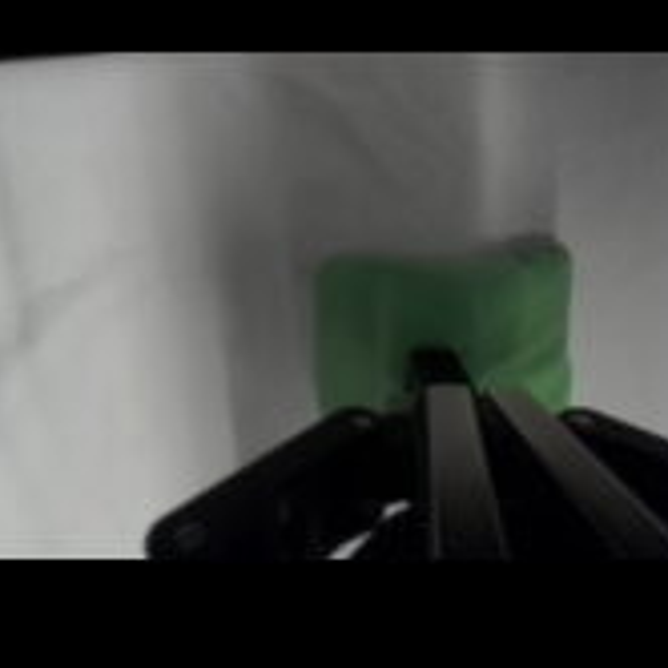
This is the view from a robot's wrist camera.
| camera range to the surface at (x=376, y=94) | 17.4 cm |
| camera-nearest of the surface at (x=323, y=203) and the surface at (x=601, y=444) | the surface at (x=601, y=444) |
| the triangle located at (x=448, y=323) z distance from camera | 15.2 cm |
